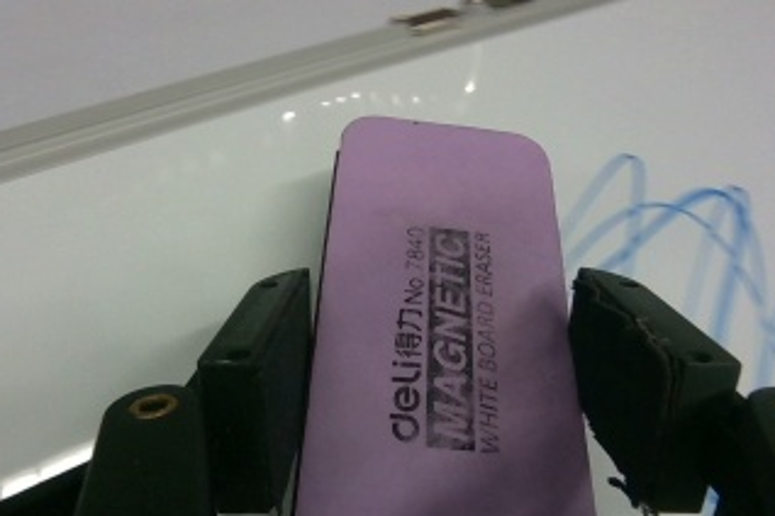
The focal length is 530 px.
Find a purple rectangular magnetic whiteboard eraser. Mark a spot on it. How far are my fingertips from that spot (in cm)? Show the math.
Where the fingertips would meet: at (437, 327), depth ≈ 11.4 cm
Purple rectangular magnetic whiteboard eraser: at (444, 495), depth ≈ 7.7 cm
Forward = object depth - fingertip depth = 7.7 - 11.4 = -3.7 cm
Right of the fingertips ≈ -0.2 cm
Down from the fingertips ≈ 2.2 cm
Total distance = sqrt(forward^2 + right^2 + down^2) = sqrt((-3.7)^2 + (-0.2)^2 + 2.2^2) = 4.3 cm
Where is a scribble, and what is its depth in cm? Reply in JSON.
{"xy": [712, 210], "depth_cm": 16.3}
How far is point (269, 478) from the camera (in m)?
0.073
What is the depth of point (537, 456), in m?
0.081
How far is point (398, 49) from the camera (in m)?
0.182
